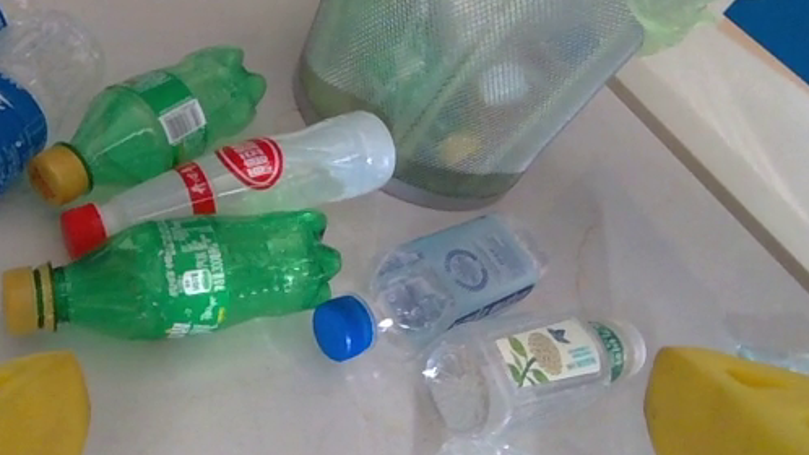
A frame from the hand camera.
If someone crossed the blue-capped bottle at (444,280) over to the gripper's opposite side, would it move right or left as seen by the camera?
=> Left
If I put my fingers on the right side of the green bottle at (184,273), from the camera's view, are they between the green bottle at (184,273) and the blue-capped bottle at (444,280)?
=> Yes
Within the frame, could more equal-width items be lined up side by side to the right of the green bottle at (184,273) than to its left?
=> Yes
